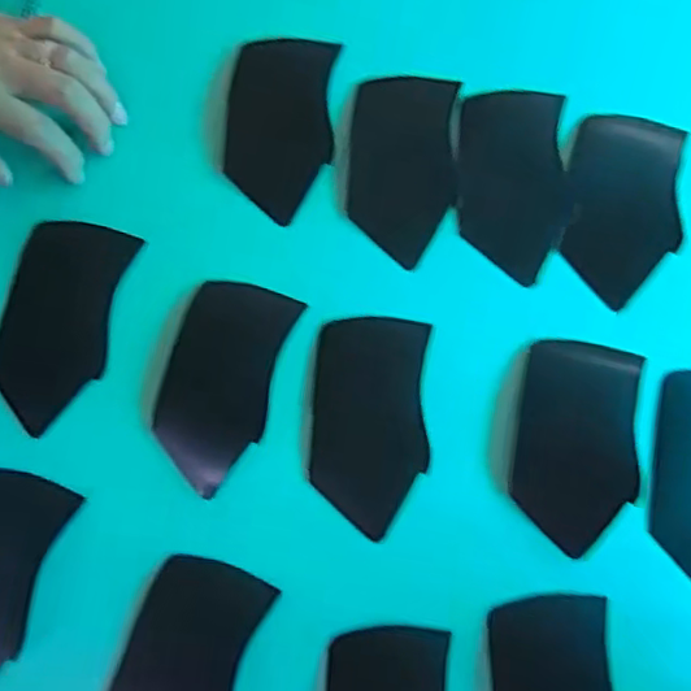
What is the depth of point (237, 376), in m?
0.46
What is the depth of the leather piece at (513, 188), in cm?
49.4
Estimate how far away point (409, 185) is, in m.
0.49
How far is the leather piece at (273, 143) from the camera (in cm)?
49.7
